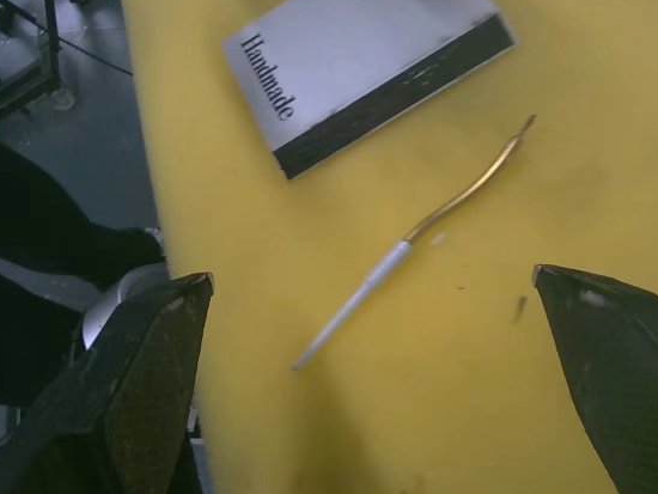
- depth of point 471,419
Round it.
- 4 inches
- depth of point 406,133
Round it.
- 6 inches
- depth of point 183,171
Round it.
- 7 inches
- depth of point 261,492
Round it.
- 5 inches
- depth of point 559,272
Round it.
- 4 inches
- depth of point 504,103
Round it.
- 5 inches
